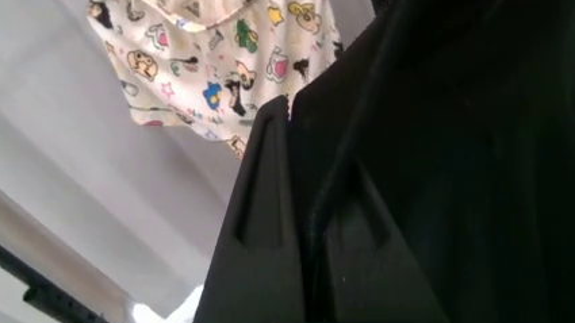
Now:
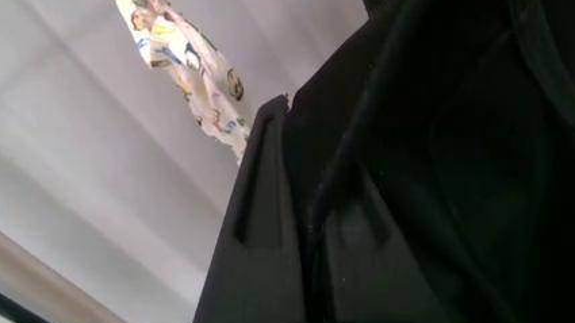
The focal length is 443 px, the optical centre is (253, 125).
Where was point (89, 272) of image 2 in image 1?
[91, 243]
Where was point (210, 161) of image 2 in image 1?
[211, 144]
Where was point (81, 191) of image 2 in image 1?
[88, 166]
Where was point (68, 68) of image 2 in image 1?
[82, 48]
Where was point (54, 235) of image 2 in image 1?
[60, 207]
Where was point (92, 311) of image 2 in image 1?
[91, 281]
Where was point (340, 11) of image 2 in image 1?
[344, 7]
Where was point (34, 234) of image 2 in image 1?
[41, 204]
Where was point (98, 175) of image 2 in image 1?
[104, 151]
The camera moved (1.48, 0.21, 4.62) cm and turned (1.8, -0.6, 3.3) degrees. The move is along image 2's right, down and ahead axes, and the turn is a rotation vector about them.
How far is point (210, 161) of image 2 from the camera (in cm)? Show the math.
Same point in image 1: (211, 144)
Lens distortion: small
Corrected for the turn = (211, 144) rotated by (-1.8, 0.6, -3.3) degrees = (217, 160)
Disparity in x = 217 - 210 = 7 px, too small to triangulate
Estimated depth ≈ 115.6 cm
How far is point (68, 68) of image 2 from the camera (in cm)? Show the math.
Same point in image 1: (82, 48)
Lens distortion: small
Corrected for the turn = (82, 48) rotated by (-1.8, 0.6, -3.3) degrees = (84, 72)
Disparity in x = 84 - 68 = 16 px
Pixels from centre = 84 - 253 = -169 px
Depth = (focal length * move right - pixels from centre * move ahead) / disparity = (443 * 1.48 - (-169) * 4.62) / 16 = (655.64 - (-780.78)) / 16 = 1436.42 / 16 = 89.8 cm
